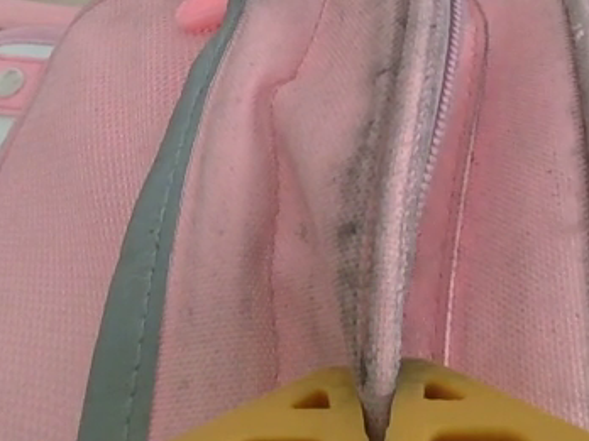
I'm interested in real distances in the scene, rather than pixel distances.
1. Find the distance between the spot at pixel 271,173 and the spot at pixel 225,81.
Around 0.028 m.
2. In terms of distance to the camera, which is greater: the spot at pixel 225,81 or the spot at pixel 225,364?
The spot at pixel 225,81.
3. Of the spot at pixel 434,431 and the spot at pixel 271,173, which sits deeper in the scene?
The spot at pixel 271,173.
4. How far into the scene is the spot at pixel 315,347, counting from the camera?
Around 0.113 m.
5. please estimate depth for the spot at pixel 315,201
Around 0.122 m.
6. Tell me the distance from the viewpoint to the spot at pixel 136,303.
Around 0.137 m.
